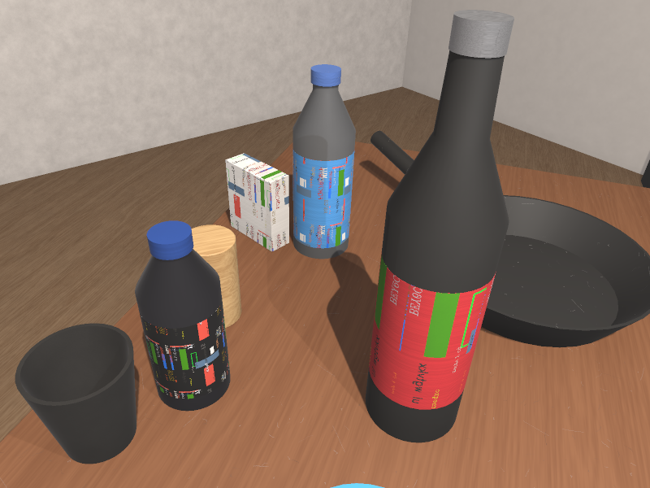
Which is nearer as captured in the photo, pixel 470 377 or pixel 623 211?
pixel 470 377

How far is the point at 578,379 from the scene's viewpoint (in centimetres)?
45.8

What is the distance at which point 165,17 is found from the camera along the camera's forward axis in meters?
2.584

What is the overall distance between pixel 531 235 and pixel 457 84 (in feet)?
1.372

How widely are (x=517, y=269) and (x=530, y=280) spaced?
2.0cm

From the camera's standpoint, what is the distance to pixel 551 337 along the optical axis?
46.8 cm

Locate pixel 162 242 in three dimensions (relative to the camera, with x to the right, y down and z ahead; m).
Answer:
(-0.109, -0.001, 0.347)

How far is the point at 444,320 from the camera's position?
1.077ft

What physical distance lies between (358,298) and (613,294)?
27.4 centimetres

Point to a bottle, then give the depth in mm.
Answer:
(322, 168), 532 mm

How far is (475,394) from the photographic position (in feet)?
1.446

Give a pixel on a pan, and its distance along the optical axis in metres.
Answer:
[558, 272], 0.583 metres

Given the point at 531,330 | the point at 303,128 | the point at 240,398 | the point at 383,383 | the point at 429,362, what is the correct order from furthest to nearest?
the point at 303,128, the point at 531,330, the point at 240,398, the point at 383,383, the point at 429,362

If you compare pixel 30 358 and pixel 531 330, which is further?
pixel 531 330

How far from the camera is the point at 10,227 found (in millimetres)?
2166

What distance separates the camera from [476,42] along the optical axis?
0.840ft

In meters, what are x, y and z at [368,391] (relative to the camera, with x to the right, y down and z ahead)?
(0.035, 0.119, 0.415)

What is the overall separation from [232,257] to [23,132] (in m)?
2.423

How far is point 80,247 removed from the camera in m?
2.060
